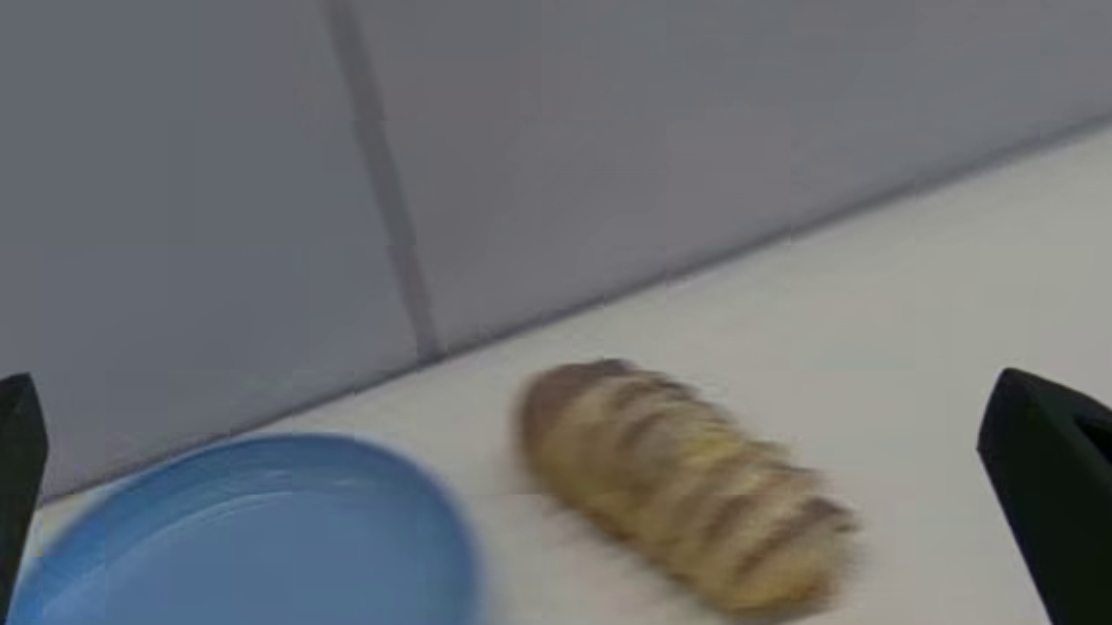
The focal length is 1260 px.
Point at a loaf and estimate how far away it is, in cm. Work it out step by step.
Position in the image: (686, 487)
Edge pixels: (534, 378), (837, 593)
Size in pixels = √((837 − 534)² + (593 − 378)²) = 372 px
Real size ≈ 15.2 cm
Depth = focal length × real size / size in pixels = 1260 × 15.2 / 372 = 51.5 cm
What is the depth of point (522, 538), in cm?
52.4
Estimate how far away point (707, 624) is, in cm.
47.3
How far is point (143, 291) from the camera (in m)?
0.559
